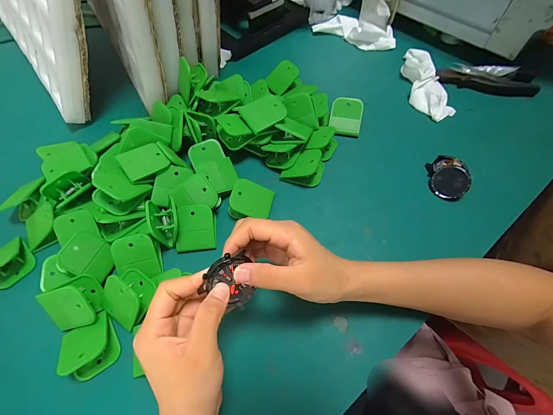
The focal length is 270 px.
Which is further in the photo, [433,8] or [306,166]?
[433,8]

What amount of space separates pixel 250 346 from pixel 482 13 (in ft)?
1.883

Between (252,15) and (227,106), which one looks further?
(252,15)

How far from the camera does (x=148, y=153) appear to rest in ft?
1.147

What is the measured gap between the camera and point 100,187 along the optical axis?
0.307 m

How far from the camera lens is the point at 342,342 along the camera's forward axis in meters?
0.283

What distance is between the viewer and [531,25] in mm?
378

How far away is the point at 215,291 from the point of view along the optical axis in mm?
216

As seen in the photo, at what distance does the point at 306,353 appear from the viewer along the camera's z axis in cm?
27.5

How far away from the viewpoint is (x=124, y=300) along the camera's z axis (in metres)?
0.278

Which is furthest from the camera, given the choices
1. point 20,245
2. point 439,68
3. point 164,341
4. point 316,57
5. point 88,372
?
point 316,57

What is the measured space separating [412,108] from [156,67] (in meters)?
0.392

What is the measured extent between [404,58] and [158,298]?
534mm

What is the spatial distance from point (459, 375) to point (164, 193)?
0.519 meters

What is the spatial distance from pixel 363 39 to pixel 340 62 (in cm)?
5.9

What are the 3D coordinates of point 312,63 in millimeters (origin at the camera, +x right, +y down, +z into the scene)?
(70, -276, 520)

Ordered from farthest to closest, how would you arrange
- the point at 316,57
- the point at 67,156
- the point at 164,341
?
the point at 316,57, the point at 67,156, the point at 164,341

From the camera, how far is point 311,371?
0.267 meters

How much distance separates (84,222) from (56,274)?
6.5 centimetres

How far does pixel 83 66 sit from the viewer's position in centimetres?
38.9

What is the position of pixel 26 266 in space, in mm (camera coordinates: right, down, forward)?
(-313, 74, 339)

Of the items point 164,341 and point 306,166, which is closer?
point 164,341

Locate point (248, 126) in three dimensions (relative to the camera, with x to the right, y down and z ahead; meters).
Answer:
(-0.037, -0.109, 0.364)
